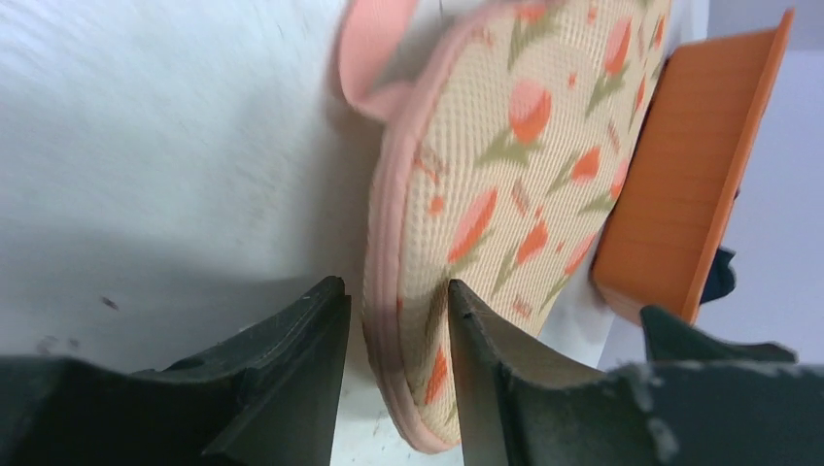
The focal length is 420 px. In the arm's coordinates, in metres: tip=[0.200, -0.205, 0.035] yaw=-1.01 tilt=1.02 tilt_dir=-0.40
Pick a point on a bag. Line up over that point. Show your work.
Bag: at (513, 121)
Going straight down, the gripper lands at: (344, 267)
Offset right in the image: about 0.038 m
Offset up in the image: about 0.055 m
Image right, in the arm's axes = (cos(yaw), sin(yaw)) = (cos(-1.01), sin(-1.01)) = (0.532, -0.847)
Image up, in the arm's axes = (-sin(yaw), cos(yaw)) = (0.847, 0.532)
Move = offset right * image right + offset up * image up = 0.038 * (0.532, -0.847) + 0.055 * (0.847, 0.532) = (0.067, -0.003) m
Goal = tip + move = (0.200, -0.205) + (0.067, -0.003) = (0.267, -0.208) m
Distance to move = sqrt(0.067^2 + (-0.003)^2) = 0.067 m
Already lined up (within 0.02 m)? 0.067 >= 0.02, so no
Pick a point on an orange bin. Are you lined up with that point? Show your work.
Orange bin: at (668, 220)
Going straight down, the gripper lands at: (344, 267)
Offset right in the image: about 0.378 m
Offset up in the image: about -0.068 m, ignoring height (the point only appears above the landing spot because of the viewpoint)
Image right, in the arm's axes = (cos(yaw), sin(yaw)) = (cos(-1.01), sin(-1.01)) = (0.532, -0.847)
Image up, in the arm's axes = (-sin(yaw), cos(yaw)) = (0.847, 0.532)
Move = offset right * image right + offset up * image up = 0.378 * (0.532, -0.847) + (-0.068) * (0.847, 0.532) = (0.144, -0.356) m
Goal = tip + move = (0.200, -0.205) + (0.144, -0.356) = (0.344, -0.561) m
Distance to move = sqrt(0.144^2 + (-0.356)^2) = 0.384 m
Lined up (within 0.02 m)? 0.384 >= 0.02, so no
